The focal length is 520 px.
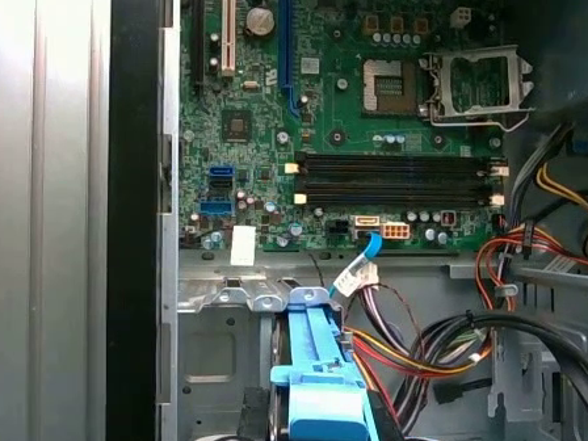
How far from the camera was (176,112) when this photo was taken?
0.213 m

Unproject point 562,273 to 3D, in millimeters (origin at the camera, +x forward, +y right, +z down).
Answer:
(315, 161, 32)

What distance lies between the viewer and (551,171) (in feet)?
1.328

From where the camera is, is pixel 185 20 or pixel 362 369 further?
pixel 185 20

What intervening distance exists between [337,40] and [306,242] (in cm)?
14.7

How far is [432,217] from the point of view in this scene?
0.374 meters

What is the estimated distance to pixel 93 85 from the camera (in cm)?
36.9

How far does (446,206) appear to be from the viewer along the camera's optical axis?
1.248ft

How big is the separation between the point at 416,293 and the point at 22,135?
0.308 m

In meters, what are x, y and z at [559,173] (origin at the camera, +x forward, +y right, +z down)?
(0.405, 0.206, -0.036)

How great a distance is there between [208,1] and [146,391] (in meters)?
0.271

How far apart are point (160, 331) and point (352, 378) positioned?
9.8cm

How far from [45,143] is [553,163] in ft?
1.250

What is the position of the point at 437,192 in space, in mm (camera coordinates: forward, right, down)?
(376, 103, -20)

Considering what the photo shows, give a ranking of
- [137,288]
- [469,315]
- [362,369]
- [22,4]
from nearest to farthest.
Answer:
[137,288] < [362,369] < [469,315] < [22,4]

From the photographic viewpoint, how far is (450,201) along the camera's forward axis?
378 millimetres

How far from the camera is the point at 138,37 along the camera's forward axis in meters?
0.202

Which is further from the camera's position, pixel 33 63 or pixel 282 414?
pixel 33 63

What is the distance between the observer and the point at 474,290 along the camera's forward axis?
395mm

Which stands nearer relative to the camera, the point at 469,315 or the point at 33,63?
the point at 469,315

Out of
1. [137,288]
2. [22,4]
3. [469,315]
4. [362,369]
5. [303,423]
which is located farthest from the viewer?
[22,4]

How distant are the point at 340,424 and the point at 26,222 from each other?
1.063ft

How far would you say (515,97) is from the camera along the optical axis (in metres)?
0.366
